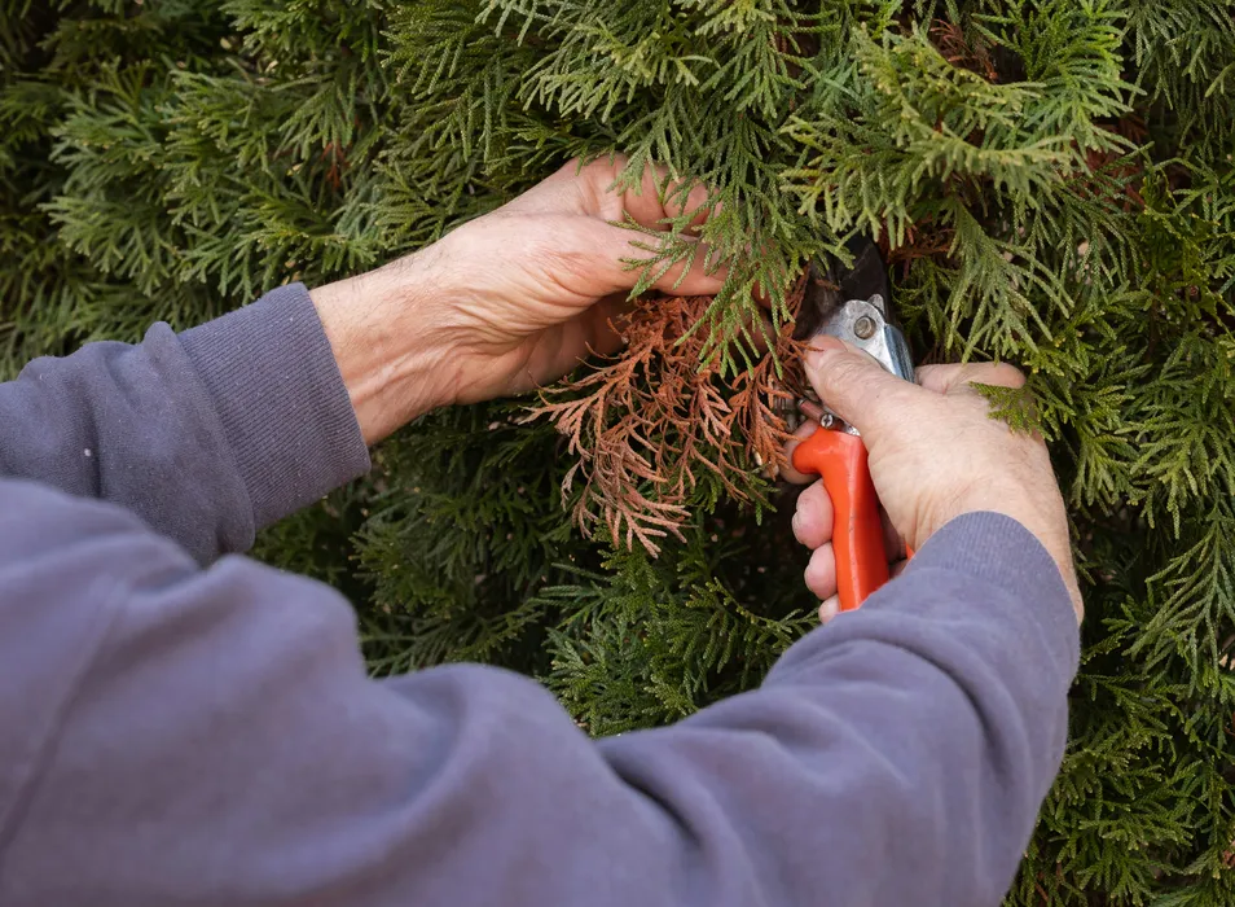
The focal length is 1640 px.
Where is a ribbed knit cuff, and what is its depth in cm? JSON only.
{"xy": [278, 401], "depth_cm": 85.4}
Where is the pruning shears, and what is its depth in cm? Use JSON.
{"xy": [838, 438], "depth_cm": 82.7}
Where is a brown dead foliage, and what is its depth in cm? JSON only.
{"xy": [668, 421], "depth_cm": 85.8}
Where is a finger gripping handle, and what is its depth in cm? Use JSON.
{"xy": [848, 512], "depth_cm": 81.7}
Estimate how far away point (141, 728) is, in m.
0.552
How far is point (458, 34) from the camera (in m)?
0.815
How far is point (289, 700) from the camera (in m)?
0.570
